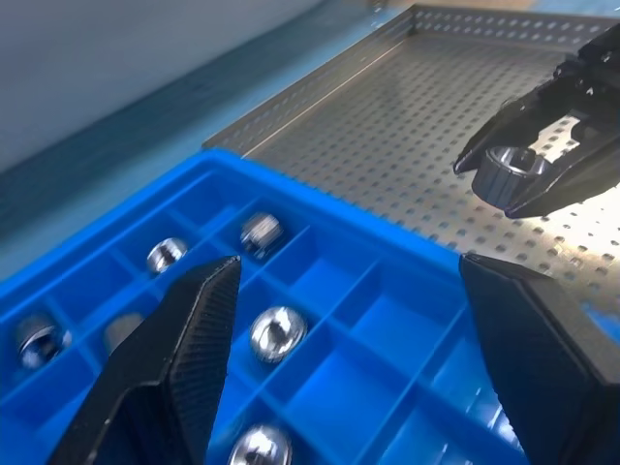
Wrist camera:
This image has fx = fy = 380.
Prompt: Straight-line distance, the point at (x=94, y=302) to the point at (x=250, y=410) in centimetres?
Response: 15.8 cm.

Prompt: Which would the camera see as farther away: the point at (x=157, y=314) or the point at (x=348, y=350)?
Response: The point at (x=348, y=350).

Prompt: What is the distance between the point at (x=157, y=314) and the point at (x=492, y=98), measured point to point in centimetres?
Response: 44.0 cm.

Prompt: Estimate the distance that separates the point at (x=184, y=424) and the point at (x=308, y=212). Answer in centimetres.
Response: 20.2 cm.

